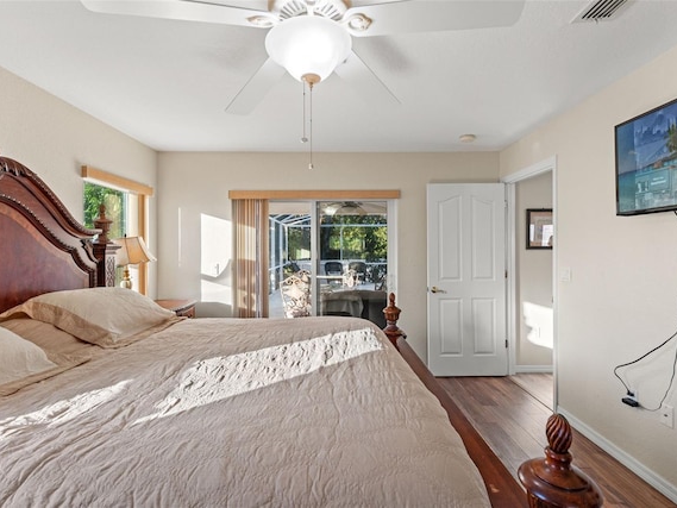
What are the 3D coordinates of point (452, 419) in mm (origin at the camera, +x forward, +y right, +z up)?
(1267, 393, -569)

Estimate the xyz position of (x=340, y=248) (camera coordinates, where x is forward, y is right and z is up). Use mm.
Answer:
(4172, 27, 66)

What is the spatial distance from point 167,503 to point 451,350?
140 inches

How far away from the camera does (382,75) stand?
7.47 feet

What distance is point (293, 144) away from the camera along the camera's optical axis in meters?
3.71

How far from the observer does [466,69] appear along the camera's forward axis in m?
2.19

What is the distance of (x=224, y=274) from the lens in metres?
3.98

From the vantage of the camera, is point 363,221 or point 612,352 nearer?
point 612,352

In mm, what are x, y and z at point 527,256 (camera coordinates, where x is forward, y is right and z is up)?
(4010, 2060, -27)

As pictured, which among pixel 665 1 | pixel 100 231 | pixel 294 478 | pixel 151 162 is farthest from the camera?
pixel 151 162

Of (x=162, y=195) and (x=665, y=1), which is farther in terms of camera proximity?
(x=162, y=195)

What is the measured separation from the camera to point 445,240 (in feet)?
12.8

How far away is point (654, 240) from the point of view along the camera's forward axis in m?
2.13

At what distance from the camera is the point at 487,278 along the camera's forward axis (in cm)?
392

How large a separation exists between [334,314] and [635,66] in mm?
3224

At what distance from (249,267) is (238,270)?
0.12 metres

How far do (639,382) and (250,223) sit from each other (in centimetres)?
349

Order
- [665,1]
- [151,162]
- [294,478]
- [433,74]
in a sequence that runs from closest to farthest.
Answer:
[294,478] < [665,1] < [433,74] < [151,162]

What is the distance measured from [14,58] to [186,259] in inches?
88.5

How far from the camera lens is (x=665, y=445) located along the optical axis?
2059 millimetres

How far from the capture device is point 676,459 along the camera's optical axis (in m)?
1.99

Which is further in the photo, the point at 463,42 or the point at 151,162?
the point at 151,162

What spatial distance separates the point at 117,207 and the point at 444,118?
3.08 meters
